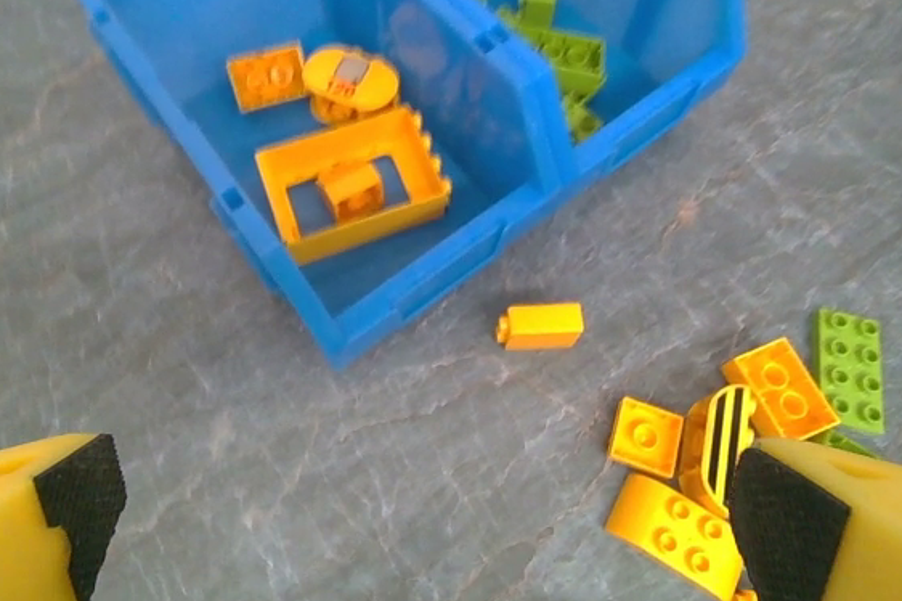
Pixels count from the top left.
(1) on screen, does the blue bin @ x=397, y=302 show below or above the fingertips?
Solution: above
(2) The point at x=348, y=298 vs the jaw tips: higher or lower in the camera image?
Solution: higher
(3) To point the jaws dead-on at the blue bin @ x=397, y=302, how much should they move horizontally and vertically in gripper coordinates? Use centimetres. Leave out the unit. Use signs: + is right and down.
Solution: -1.5, 9.6
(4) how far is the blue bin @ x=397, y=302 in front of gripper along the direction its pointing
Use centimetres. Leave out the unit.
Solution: 19.6
